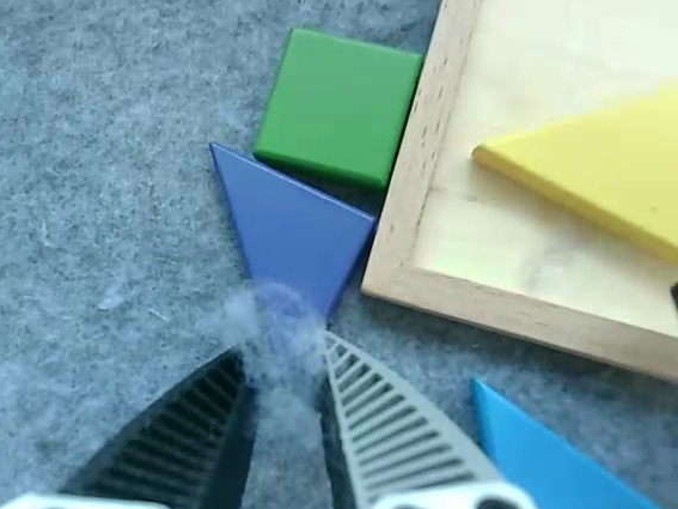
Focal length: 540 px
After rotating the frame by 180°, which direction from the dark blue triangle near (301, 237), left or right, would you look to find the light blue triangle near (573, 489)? Left.
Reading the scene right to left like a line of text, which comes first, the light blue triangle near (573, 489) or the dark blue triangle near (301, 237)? The light blue triangle.
